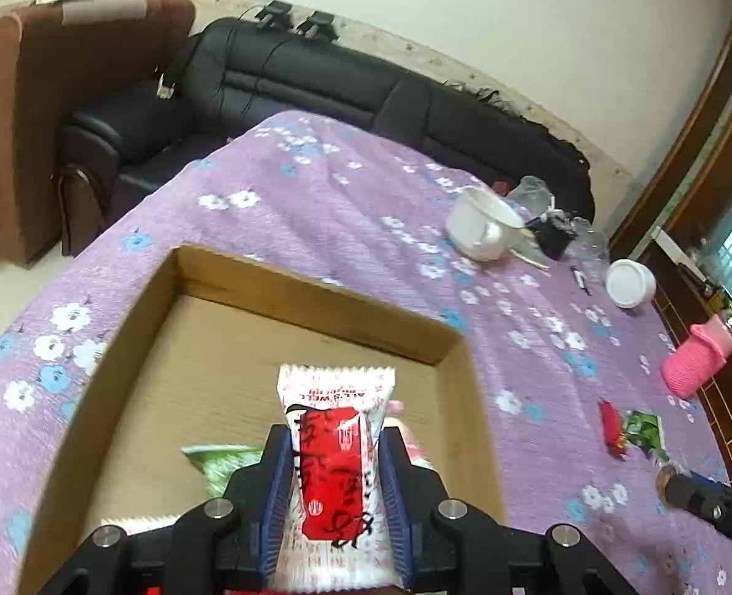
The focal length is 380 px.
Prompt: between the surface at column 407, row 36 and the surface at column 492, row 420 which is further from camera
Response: The surface at column 407, row 36.

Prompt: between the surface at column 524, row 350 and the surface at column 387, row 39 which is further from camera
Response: The surface at column 387, row 39.

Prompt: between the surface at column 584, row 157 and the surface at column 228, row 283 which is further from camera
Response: The surface at column 584, row 157.

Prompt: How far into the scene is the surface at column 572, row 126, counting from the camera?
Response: About 149 cm.

